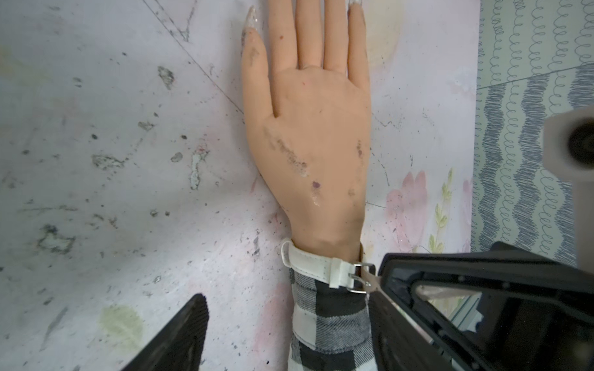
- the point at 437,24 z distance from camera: 30 centimeters.
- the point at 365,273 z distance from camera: 13 centimeters.
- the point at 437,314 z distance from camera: 10 centimeters.
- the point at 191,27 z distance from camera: 12 centimeters.
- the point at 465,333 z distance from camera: 12 centimeters.
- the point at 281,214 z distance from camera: 16 centimeters.
